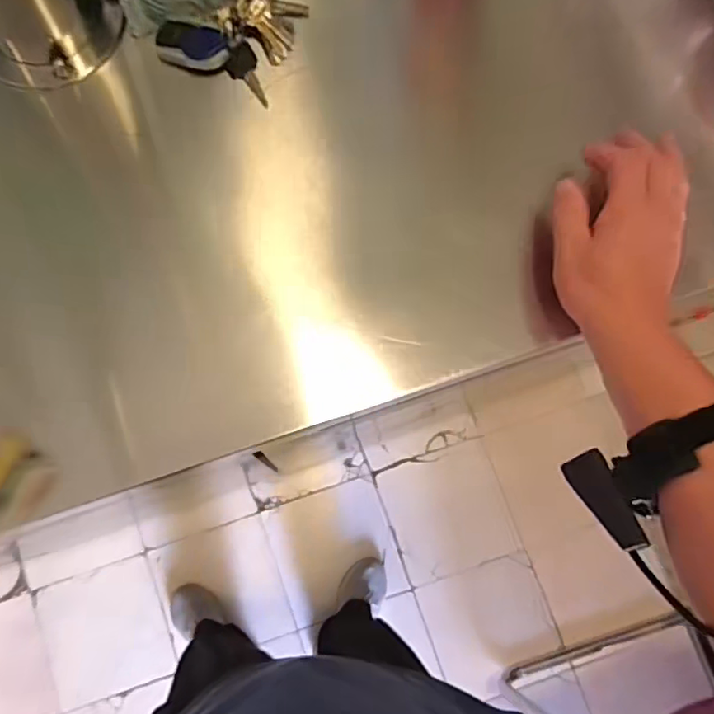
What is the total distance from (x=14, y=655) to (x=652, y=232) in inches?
67.18

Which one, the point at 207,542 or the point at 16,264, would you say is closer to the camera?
the point at 16,264

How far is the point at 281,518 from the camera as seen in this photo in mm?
1405

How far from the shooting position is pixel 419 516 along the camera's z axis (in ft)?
4.750

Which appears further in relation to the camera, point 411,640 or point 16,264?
point 411,640

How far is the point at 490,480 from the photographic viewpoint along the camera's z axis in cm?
148.6

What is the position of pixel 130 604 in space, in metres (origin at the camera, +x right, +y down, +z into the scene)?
(-0.591, 0.652, 1.331)

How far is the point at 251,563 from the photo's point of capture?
1.372 m

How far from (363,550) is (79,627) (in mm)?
772

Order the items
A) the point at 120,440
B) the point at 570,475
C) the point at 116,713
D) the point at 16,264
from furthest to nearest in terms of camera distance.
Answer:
the point at 116,713, the point at 16,264, the point at 120,440, the point at 570,475

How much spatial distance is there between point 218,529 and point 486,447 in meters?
0.740

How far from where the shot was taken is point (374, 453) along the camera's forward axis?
4.762ft

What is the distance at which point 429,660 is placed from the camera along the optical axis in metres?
1.339

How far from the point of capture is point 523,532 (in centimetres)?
146.3

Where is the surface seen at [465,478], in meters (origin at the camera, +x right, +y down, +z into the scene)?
(0.283, 0.331, 1.483)

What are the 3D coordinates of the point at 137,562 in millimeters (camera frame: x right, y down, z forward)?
(-575, 542, 1344)

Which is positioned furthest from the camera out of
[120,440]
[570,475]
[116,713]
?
[116,713]

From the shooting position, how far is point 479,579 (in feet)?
4.713

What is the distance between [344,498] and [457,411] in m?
0.379

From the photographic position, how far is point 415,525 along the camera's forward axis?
1442 millimetres

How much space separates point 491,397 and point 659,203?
3.586ft

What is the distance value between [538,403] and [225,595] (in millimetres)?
949

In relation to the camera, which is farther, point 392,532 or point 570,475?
point 392,532
